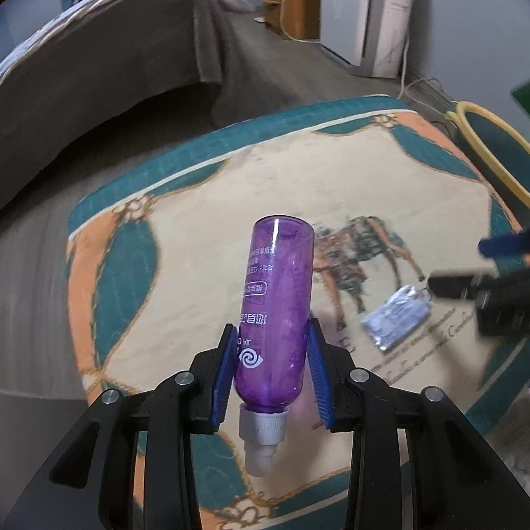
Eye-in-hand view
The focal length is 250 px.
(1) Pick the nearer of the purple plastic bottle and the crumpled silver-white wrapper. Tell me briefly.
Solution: The nearer one is the purple plastic bottle.
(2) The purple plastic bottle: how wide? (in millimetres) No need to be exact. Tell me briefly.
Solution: My estimate is 29 mm.
